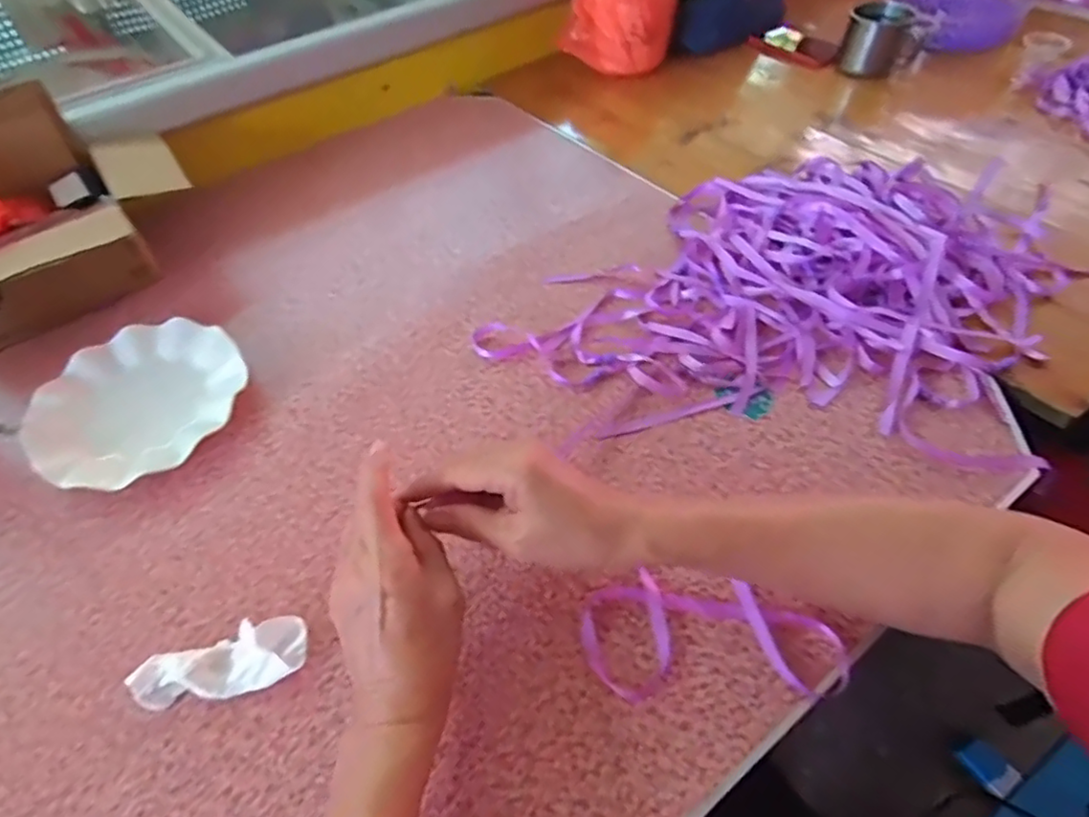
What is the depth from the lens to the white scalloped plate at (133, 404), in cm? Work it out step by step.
Opposite edges: (26, 459), (240, 349)
Actual size across the line of sight ≈ 22.2 cm
Size in pixels = sqrt((240 - 26)^2 + (459 - 349)^2) = 241 px
Focal length ≈ 610 px
Depth = focal length * actual size / size in pixels = 610 * 22.2 / 241 = 56.2 cm
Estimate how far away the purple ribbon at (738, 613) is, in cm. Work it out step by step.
Opposite edges: (580, 640), (840, 638)
Actual size across the line of sight ≈ 17.2 cm
Size in pixels = sqrt((840 - 580)^2 + (640 - 638)^2) = 260 px
Depth = focal length * actual size / size in pixels = 610 * 17.2 / 260 = 40.4 cm
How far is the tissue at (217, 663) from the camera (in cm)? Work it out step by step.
Opposite edges: (132, 698), (307, 628)
Actual size across the line of sight ≈ 12.6 cm
Size in pixels = sqrt((307 - 132)^2 + (698 - 628)^2) = 188 px
Depth = focal length * actual size / size in pixels = 610 * 12.6 / 188 = 40.9 cm
